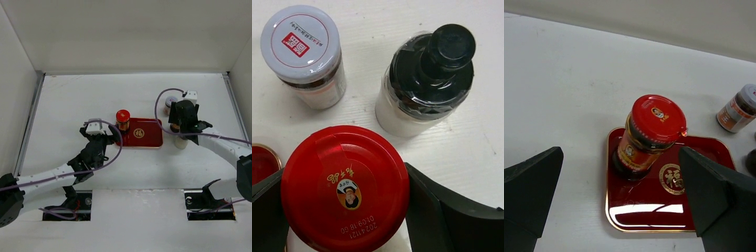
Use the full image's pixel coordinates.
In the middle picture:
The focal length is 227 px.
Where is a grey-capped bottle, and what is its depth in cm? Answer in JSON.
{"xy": [302, 46], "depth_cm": 16.9}
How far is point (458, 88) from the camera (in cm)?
14.6
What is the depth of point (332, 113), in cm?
26.0
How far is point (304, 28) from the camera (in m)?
0.171
